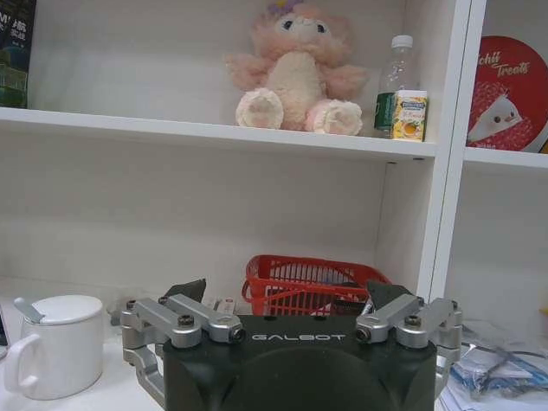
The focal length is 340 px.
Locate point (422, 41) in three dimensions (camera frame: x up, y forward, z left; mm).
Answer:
(262, 542, -237)

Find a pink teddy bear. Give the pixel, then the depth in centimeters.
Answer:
(293, 71), 56.7 centimeters

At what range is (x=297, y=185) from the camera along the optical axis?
69.9 cm

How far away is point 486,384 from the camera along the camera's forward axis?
456 mm

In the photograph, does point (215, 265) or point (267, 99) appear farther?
point (215, 265)

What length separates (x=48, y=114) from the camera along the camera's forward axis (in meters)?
0.476

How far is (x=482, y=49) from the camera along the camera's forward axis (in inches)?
23.41

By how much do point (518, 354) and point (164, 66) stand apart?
0.831m

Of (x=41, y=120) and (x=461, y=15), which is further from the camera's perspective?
(x=41, y=120)

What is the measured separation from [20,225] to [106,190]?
0.218 meters

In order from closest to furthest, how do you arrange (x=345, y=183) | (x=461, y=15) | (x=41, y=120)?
(x=461, y=15)
(x=41, y=120)
(x=345, y=183)

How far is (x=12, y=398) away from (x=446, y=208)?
57.6cm

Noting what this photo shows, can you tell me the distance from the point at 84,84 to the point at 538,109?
872 mm

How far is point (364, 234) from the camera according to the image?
2.300 feet

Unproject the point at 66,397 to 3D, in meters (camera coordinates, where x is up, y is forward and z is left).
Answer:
(-0.226, 0.391, 0.243)

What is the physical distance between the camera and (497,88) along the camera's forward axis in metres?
0.595

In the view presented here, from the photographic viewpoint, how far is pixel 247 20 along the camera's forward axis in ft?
2.222

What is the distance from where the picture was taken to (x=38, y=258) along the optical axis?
744 mm
